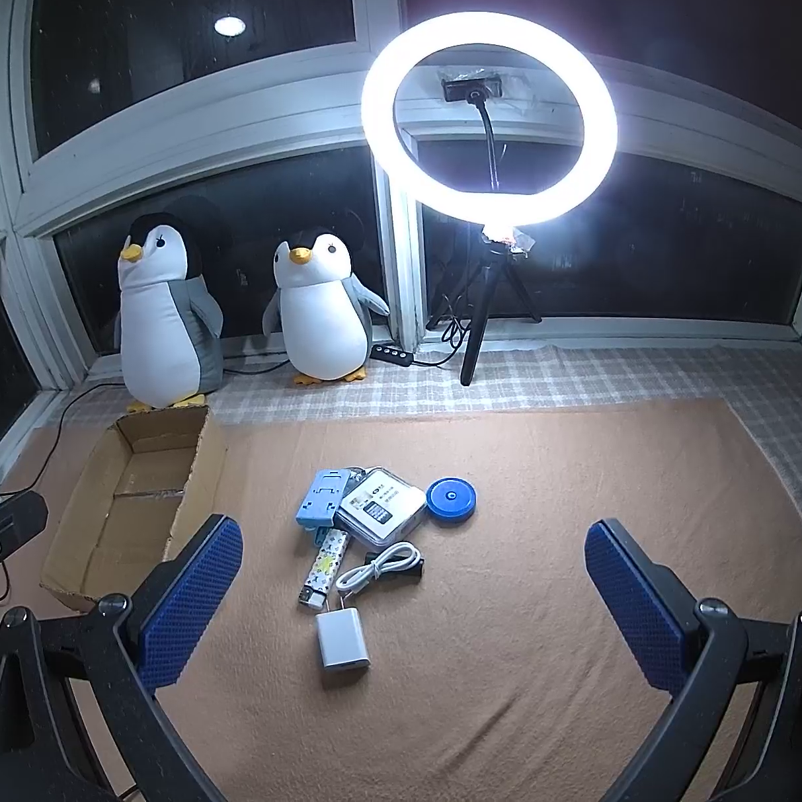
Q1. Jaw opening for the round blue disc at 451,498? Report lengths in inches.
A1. I'd say 1.9 in.

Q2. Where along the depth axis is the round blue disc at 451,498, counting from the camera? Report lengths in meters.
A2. Approximately 0.391 m.

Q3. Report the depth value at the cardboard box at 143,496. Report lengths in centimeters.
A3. 41.4 cm, roughly.

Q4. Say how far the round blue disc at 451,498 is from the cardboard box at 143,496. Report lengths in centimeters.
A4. It's about 37.0 cm.

